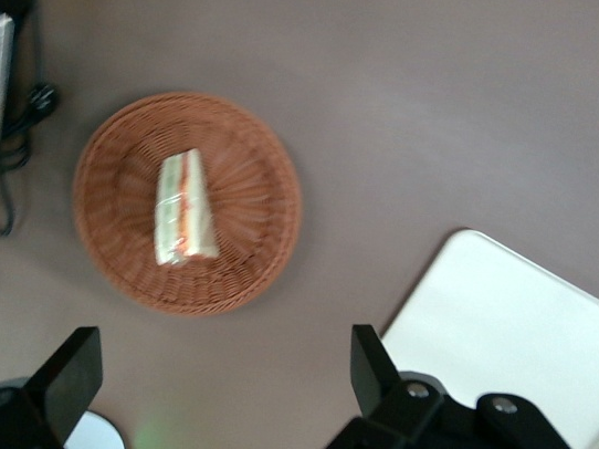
Input: For a 5 cm opening, is the sandwich narrow enough? Return JSON.
Output: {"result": false}
Input: need distance the sandwich at (185, 208) to the tray at (522, 329)
In cm, please. Return JSON.
Output: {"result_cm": 50.7}
